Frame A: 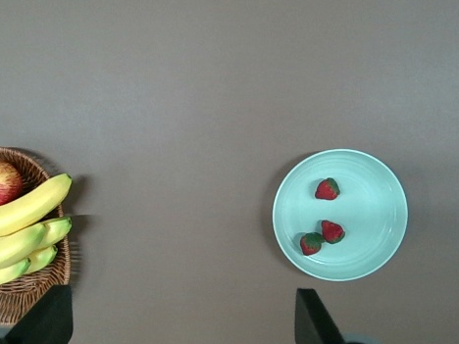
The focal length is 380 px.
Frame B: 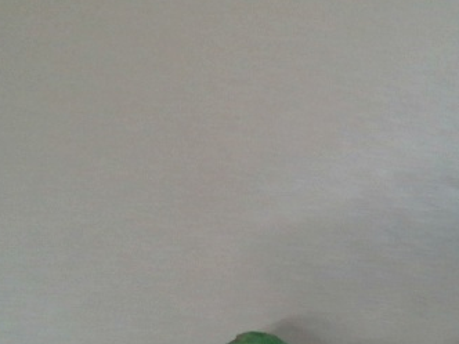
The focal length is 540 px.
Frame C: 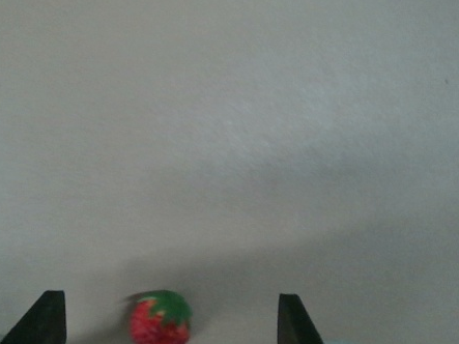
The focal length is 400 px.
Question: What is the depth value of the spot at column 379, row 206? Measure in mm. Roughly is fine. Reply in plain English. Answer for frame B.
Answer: The spot at column 379, row 206 has a depth from the camera of 180 millimeters.

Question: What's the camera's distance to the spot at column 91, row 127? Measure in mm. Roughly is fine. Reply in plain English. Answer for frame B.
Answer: The depth at the spot at column 91, row 127 is 191 millimeters.

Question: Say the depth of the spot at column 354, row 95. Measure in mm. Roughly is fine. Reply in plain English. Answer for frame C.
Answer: The spot at column 354, row 95 sits 262 millimeters from the camera.

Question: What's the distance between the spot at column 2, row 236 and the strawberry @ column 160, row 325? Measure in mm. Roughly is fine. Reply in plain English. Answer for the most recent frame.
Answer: The actual distance between the spot at column 2, row 236 and the strawberry @ column 160, row 325 is close to 92 millimeters.

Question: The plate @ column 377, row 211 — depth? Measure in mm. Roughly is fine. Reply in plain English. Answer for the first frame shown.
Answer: The plate @ column 377, row 211 is at a depth of 591 millimeters.

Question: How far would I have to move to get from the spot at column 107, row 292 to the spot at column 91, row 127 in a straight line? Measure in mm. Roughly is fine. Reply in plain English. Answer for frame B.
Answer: Taking depth into account, the spot at column 107, row 292 and the spot at column 91, row 127 are 56 millimeters apart.

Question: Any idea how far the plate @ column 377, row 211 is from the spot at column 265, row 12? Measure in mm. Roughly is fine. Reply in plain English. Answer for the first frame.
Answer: The Euclidean distance from the plate @ column 377, row 211 to the spot at column 265, row 12 measures 344 millimeters.

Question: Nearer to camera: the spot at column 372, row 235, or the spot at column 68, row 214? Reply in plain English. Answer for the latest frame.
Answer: Comparing the spot at column 372, row 235 and the spot at column 68, row 214, the smaller distance from the camera belongs to the spot at column 68, row 214.

